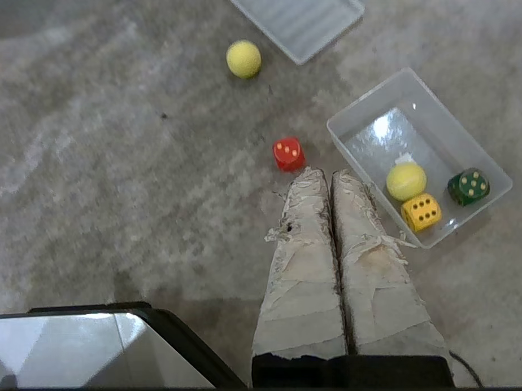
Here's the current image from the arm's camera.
Query: Determine whether the yellow die at [421, 211] is narrower than 10 cm. Return a boolean.
Result: true
Query: Tell me the width of the dark green die at [468, 187] in the real world.
Result: around 6.0 cm
Query: What is the depth value of the tennis ball?
Result: around 58.7 cm
Query: How far from the camera would you say the red die at [288, 154] is?
Result: around 62.6 cm
